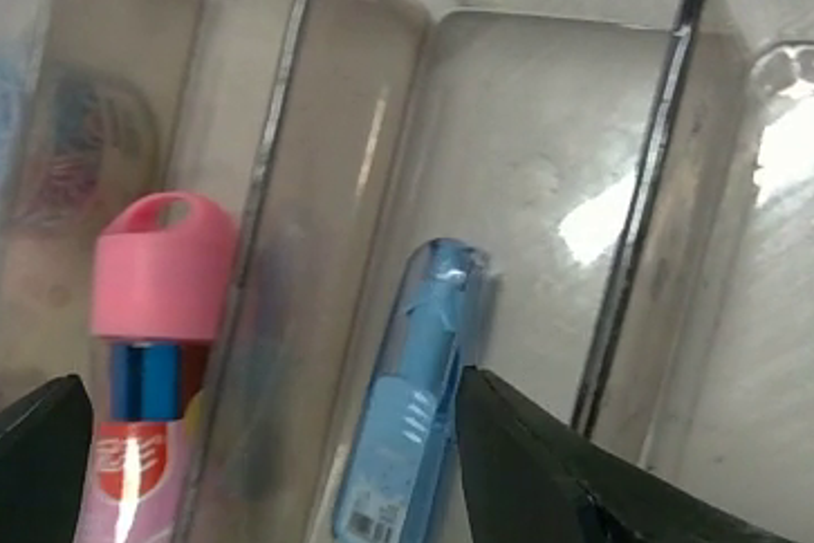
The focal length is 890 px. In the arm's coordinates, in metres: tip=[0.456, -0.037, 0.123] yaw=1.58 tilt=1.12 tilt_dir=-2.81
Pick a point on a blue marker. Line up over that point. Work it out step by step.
Blue marker: pixel (384, 510)
Spot straight below the gripper: (484, 399)
Error right in the image ≈ -0.021 m
Error up in the image ≈ -0.027 m
Image right, in the arm's axes = (cos(yaw), sin(yaw)) = (cos(1.58), sin(1.58)) = (-0.009, 1.000)
Image up, in the arm's axes = (-sin(yaw), cos(yaw)) = (-1.000, -0.009)
Move = error right × image right + error up × image up = -0.021 × (-0.009, 1.000) + (-0.027) × (-1.000, -0.009) = (0.027, -0.021) m
Goal = tip + move = (0.456, -0.037) + (0.027, -0.021) = (0.483, -0.058) m
Distance to move = √(0.027² + (-0.021)²) = 0.034 m
Lined up before moving (within 0.02 m)? 0.034 ≥ 0.02, so no
